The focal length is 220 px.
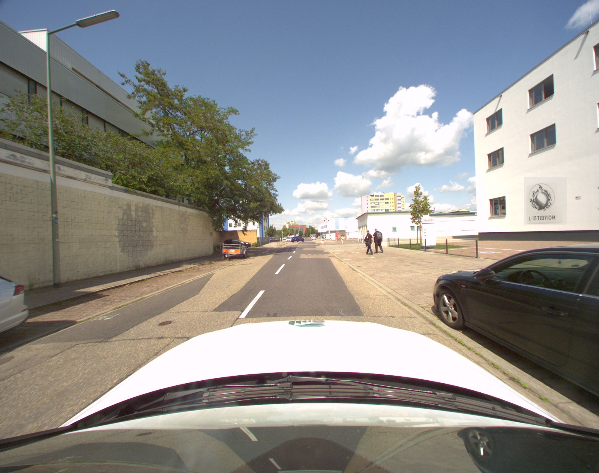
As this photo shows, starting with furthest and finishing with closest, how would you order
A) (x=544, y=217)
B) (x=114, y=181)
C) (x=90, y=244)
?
1. (x=544, y=217)
2. (x=114, y=181)
3. (x=90, y=244)

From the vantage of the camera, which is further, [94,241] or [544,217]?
[544,217]

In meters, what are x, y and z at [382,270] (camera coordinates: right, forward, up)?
(3.29, 9.40, -1.48)

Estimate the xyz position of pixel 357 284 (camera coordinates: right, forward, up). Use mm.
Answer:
(1726, 7178, -1547)

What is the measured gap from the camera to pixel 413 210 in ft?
67.5

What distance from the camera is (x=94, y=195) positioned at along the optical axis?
9.24 metres

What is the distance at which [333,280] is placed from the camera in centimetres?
765

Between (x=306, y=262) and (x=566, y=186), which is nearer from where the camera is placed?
(x=306, y=262)

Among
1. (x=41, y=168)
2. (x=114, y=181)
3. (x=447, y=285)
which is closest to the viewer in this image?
(x=447, y=285)

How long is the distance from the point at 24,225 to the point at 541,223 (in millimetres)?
29167

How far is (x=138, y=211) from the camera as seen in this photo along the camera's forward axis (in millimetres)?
11548

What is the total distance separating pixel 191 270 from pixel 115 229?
3886 mm

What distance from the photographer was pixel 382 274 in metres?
8.54

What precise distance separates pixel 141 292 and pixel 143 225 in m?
6.18

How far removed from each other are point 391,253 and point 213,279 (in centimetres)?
1256

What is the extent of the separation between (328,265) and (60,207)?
1107cm

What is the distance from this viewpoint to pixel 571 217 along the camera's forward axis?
15.4m

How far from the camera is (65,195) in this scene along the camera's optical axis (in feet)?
26.7

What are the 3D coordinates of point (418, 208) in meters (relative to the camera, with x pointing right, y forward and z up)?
(10.65, 20.79, 2.46)

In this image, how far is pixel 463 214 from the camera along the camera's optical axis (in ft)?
110

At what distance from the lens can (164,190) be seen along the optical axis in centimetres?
1215

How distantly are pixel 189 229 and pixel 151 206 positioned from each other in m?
4.04

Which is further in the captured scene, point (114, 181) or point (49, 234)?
point (114, 181)
